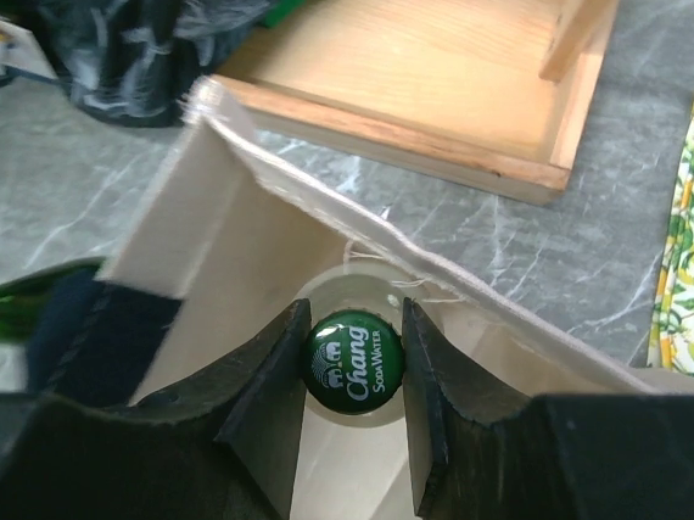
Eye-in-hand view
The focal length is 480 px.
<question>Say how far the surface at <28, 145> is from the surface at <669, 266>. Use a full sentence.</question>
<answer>Between the surface at <28, 145> and the surface at <669, 266>, the distance is 0.523 m.</answer>
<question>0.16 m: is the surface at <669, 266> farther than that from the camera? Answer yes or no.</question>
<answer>Yes</answer>
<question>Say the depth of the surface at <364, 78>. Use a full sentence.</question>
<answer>Measured from the camera, the surface at <364, 78> is 0.376 m away.</answer>
